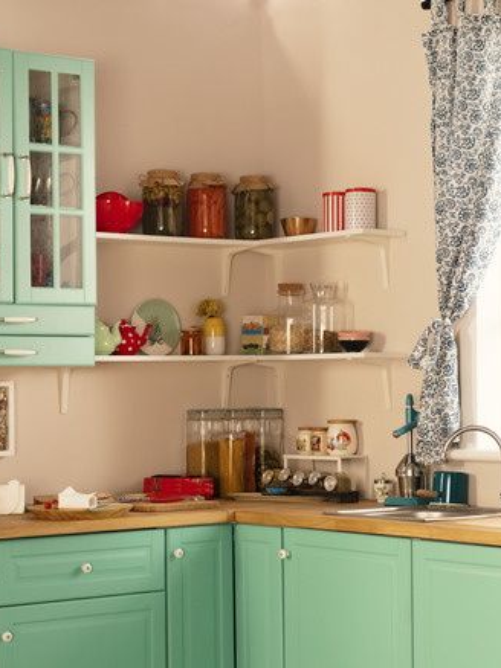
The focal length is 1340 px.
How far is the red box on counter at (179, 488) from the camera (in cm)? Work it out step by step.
Edges: (142, 485), (215, 488)
Real size ≈ 26.4 cm
Size in the image = √((215 - 142)² + (488 - 485)²) = 73 px
Depth = focal length × real size / size in the image = 1340 × 26.4 / 73 = 484.6 cm
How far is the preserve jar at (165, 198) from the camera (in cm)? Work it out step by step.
Edges: (162, 169), (162, 235)
Real size ≈ 25.2 cm
Size in the image = 235 - 169 = 66 px
Depth = focal length × real size / size in the image = 1340 × 25.2 / 66 = 511.6 cm
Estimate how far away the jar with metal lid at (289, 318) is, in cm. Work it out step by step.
Edges: (289, 282), (289, 353)
Real size ≈ 27.1 cm
Size in the image = 353 - 282 = 71 px
Depth = focal length × real size / size in the image = 1340 × 27.1 / 71 = 511.5 cm
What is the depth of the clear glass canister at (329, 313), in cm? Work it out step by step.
Edges: (327, 282), (329, 353)
Real size ≈ 26.8 cm
Size in the image = √((329 - 327)² + (353 - 282)²) = 71 px
Depth = focal length × real size / size in the image = 1340 × 26.8 / 71 = 505.8 cm
